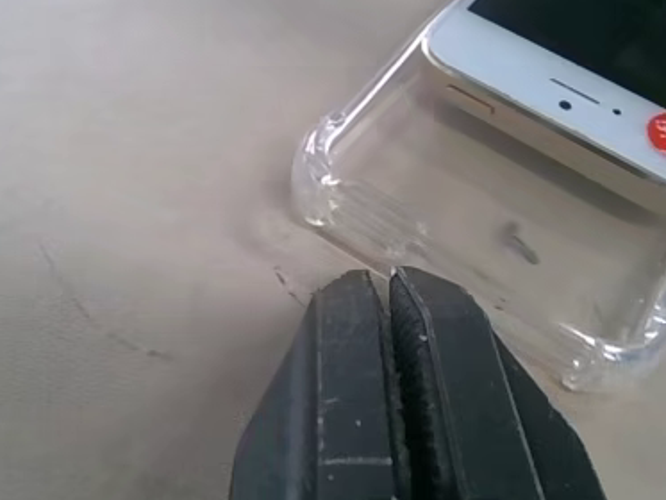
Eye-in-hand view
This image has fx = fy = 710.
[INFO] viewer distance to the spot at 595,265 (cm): 12
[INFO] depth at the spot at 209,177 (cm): 11
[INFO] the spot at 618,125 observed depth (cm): 11
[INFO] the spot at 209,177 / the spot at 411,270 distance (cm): 4
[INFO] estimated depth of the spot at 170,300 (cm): 10
